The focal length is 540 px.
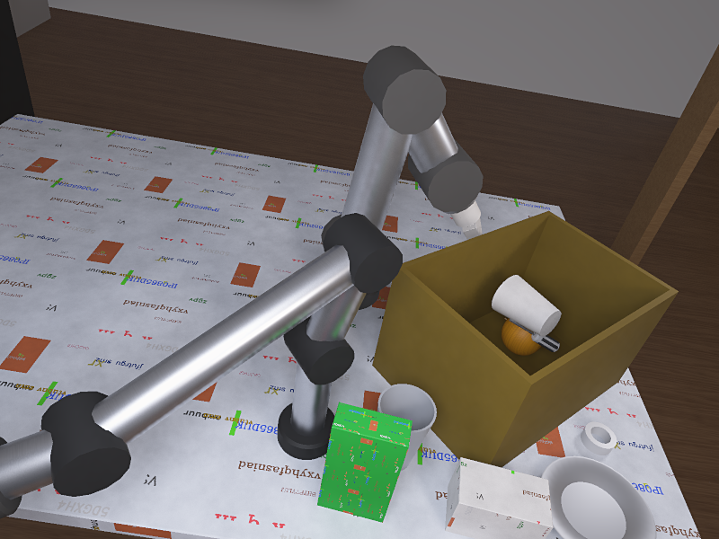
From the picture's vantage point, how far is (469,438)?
777 mm

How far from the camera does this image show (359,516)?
719 mm

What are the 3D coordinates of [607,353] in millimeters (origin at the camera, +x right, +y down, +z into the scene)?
(369, 125, 803)

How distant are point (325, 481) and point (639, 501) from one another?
0.465 m

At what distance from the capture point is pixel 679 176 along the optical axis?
2.029 meters

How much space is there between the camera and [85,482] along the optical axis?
496 millimetres

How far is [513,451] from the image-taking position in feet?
2.617

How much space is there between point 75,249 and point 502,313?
2.710 feet

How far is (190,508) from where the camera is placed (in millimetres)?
695

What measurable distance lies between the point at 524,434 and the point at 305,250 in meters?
0.600

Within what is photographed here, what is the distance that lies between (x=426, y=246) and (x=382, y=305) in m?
0.251

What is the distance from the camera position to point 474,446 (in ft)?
2.533

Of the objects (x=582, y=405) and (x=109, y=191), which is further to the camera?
(x=109, y=191)

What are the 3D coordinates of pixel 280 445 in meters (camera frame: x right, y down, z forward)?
(-0.113, 0.253, 0.777)

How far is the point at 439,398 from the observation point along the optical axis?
808mm

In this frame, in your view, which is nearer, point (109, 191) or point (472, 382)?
point (472, 382)

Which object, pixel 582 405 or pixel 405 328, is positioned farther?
pixel 582 405

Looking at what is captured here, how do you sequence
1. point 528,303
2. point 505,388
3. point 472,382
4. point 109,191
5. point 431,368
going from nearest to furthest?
point 505,388, point 472,382, point 431,368, point 528,303, point 109,191

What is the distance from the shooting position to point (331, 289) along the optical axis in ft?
1.926

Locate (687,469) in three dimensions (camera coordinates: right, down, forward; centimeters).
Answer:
(111.4, 67.8, 182.8)

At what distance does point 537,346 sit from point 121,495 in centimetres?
69.7

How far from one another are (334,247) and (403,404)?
11.67 inches

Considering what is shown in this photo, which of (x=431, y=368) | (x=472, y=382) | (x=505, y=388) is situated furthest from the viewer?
(x=431, y=368)
